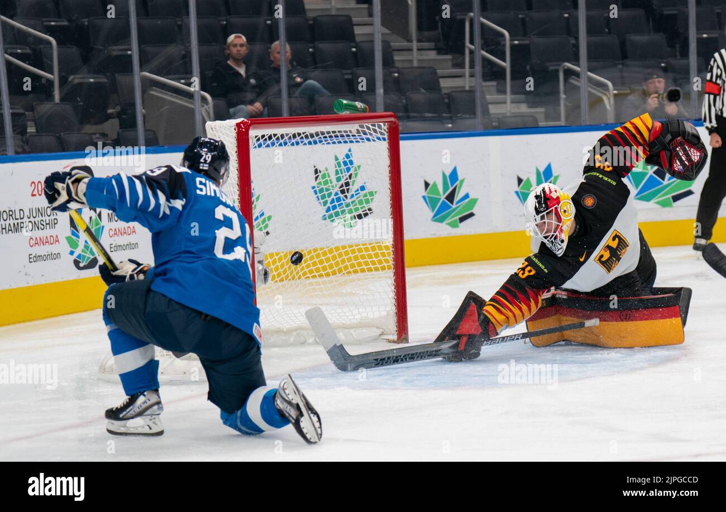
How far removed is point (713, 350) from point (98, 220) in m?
4.11

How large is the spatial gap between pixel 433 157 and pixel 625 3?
9.72ft

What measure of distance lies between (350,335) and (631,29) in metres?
7.45

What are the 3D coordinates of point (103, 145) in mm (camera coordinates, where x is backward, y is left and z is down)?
(-11812, 1540, -655)

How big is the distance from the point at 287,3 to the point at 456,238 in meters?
1.99

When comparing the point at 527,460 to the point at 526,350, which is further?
the point at 526,350

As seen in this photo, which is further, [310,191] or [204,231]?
[310,191]

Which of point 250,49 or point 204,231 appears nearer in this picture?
point 204,231

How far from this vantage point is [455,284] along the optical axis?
11891 mm

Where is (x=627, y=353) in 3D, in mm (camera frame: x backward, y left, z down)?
(-7730, -1027, 379)

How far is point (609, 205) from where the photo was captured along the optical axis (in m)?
7.78

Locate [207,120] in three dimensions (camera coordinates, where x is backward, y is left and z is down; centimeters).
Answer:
(-1286, 100, -88)

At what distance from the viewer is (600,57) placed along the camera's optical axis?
1487cm

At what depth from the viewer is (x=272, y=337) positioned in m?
8.92

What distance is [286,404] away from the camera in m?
5.46

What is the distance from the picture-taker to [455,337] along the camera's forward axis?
777 cm

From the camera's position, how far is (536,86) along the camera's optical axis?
48.3 ft

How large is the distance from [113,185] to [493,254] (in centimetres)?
865

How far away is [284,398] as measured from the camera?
5.47 metres

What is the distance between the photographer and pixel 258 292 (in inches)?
385

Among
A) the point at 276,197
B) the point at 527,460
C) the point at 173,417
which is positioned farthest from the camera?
the point at 276,197

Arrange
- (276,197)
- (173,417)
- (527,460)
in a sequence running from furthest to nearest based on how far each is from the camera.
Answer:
(276,197) > (173,417) > (527,460)
